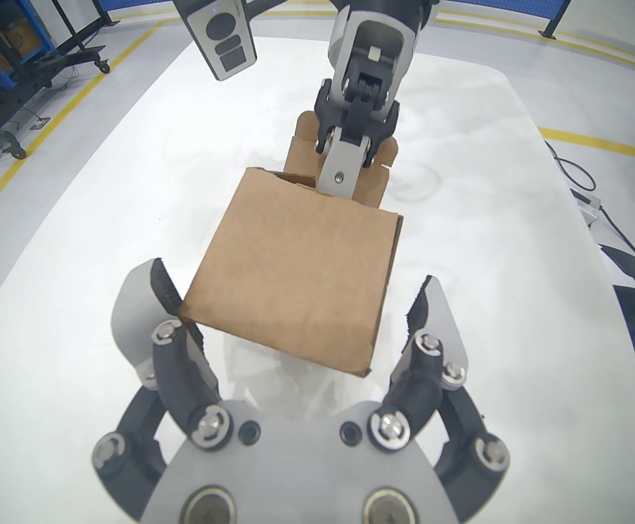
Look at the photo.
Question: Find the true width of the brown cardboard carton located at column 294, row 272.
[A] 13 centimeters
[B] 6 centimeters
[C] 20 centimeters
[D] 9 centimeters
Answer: D

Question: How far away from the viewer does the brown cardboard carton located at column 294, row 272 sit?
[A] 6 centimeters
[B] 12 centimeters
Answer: B

